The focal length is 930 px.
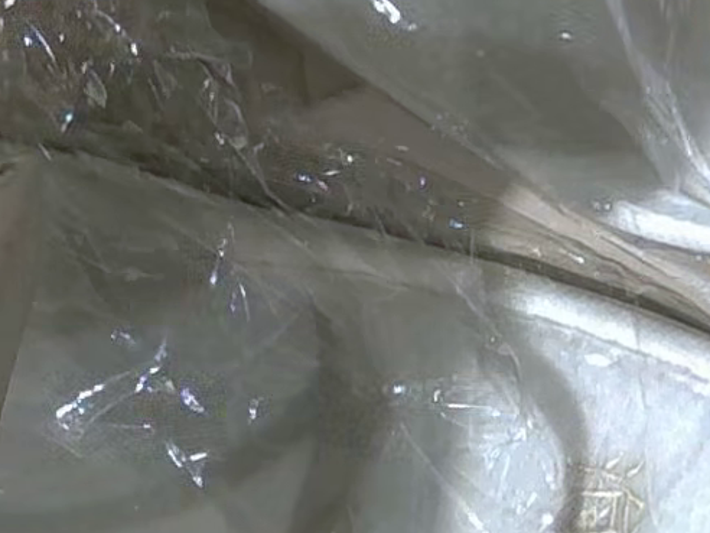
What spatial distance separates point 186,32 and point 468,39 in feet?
0.140

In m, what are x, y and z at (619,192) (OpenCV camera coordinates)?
(0.045, -0.013, 0.158)

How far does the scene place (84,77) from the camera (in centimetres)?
12.9

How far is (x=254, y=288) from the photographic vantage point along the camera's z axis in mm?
137

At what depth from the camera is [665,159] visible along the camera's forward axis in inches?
6.09

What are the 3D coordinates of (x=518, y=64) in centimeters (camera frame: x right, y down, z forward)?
(2.5, -3.2, 14.4)

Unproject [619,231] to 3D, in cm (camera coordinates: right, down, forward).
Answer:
(4.6, -0.6, 16.1)

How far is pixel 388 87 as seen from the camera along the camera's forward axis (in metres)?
0.146

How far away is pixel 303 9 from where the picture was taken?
0.136 m

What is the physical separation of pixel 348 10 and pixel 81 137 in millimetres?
43

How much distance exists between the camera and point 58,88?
5.09 inches

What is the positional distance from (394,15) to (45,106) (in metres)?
0.053

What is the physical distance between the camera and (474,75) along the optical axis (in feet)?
0.474

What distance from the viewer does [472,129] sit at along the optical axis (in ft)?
0.494

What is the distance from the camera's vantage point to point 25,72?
130 millimetres
